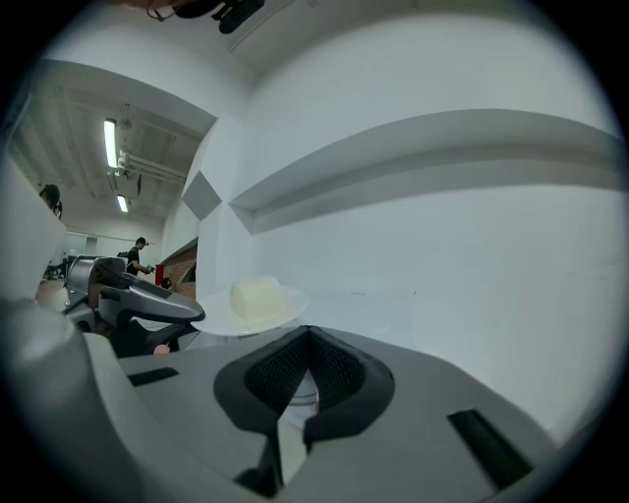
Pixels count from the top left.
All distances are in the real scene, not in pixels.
Prompt: Straight-line distance, the spot at (307,338) to the spot at (261,200)?
Response: approximately 0.761 m

Prompt: What depth does the camera see the plate at (214,316) at?
Response: approximately 0.137 m

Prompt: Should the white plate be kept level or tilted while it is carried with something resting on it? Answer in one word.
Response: Level

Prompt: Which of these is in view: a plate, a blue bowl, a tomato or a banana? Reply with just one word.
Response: Plate

Prompt: Tell me the distance between the spot at (301,205) and the plate at (214,316).
Response: approximately 0.565 m

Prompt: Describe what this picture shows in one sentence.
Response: A fisheye view over a grey gripper with black ridged fingers shows a pale yellow block on a white plate beside a white wall, with another grey device and a person in dark clothes in the room behind.

Prompt: What's the depth of the spot at (307,338) in this frame?
Response: approximately 0.099 m

